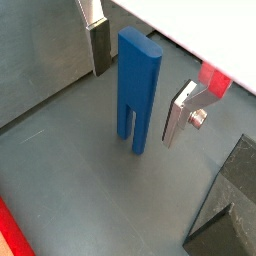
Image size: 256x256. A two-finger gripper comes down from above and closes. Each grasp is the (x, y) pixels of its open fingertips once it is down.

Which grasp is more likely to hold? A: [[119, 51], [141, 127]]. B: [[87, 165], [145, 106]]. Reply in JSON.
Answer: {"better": "A", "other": "finger_hits_object"}

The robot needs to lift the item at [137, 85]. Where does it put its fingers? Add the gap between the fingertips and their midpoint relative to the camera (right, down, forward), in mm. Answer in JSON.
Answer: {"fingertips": [[106, 93], [160, 70]], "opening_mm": 59, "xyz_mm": [10, -32, 144]}

